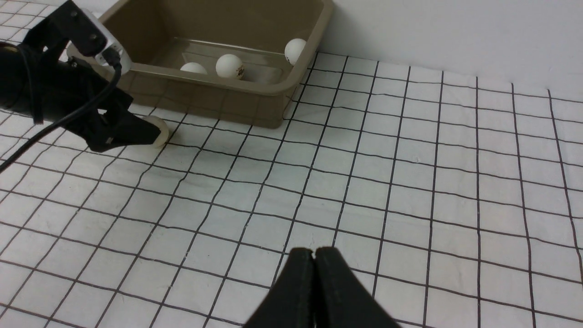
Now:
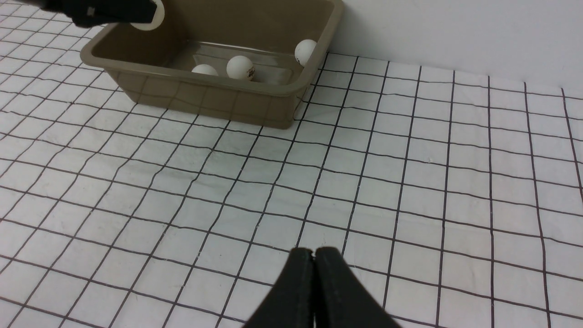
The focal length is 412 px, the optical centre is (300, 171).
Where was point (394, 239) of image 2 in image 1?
[382, 239]
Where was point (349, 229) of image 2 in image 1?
[337, 229]
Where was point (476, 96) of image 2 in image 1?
[464, 97]
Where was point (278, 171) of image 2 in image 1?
[267, 171]
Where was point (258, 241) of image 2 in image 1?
[246, 241]
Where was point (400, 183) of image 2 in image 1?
[388, 183]
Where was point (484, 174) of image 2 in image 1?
[472, 175]
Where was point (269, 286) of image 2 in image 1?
[259, 286]
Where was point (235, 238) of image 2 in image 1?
[223, 238]
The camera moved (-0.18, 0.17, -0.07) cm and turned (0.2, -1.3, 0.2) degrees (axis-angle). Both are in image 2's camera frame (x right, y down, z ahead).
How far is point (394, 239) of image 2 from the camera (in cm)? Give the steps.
In image 1: (382, 239)
Lens distortion: small
Without the rotation = (382, 239) rotated by (-0.2, 1.3, -0.2) degrees = (392, 241)
Shift in x = 392 - 394 = -2 px, too small to triangulate
Depth ≈ 42.9 cm
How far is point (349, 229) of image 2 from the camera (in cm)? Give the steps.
In image 1: (337, 229)
Lens distortion: small
Without the rotation = (337, 229) rotated by (-0.2, 1.3, -0.2) degrees = (347, 230)
Shift in x = 347 - 349 = -2 px, too small to triangulate
Depth ≈ 43.9 cm
